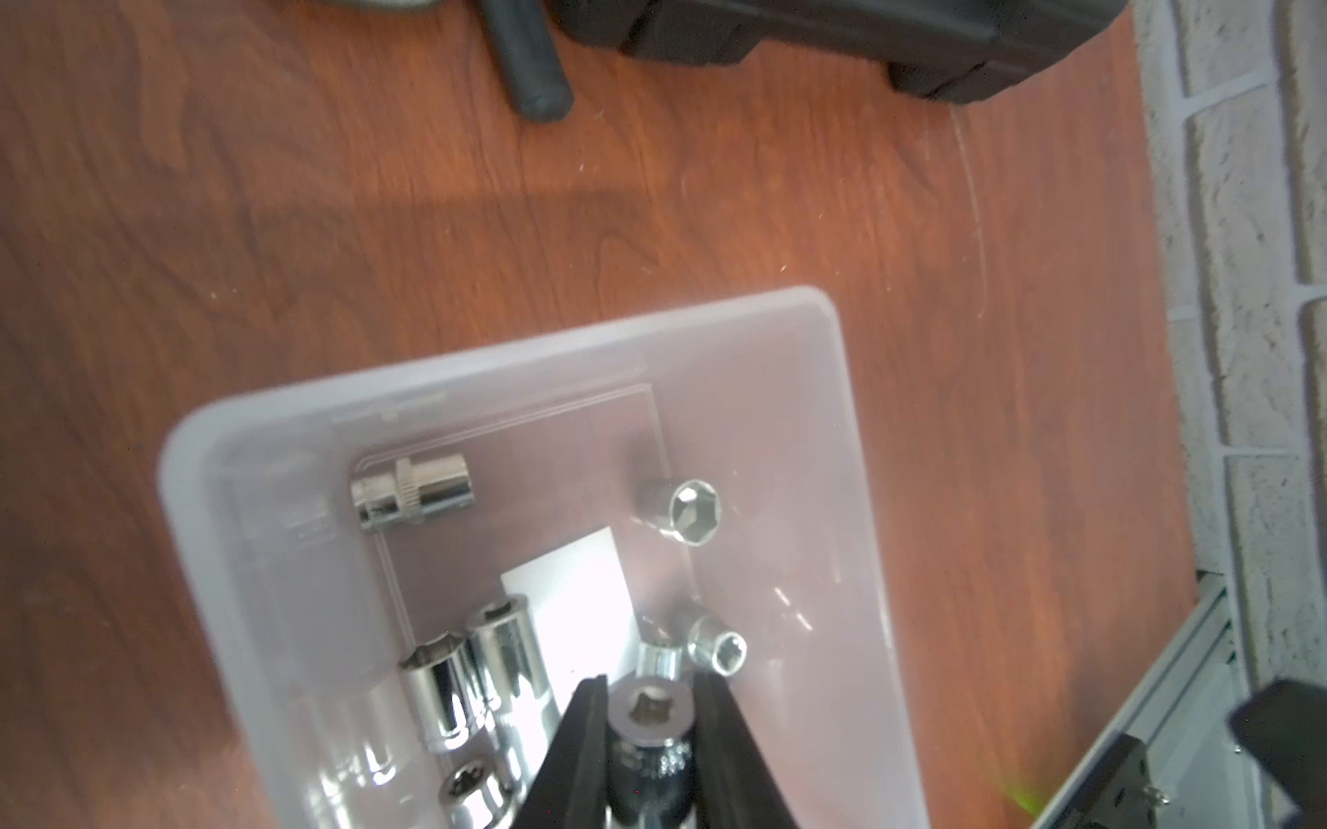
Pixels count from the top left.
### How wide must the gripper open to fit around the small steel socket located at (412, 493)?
1.6 cm

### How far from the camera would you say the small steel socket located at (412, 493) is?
11.6 cm

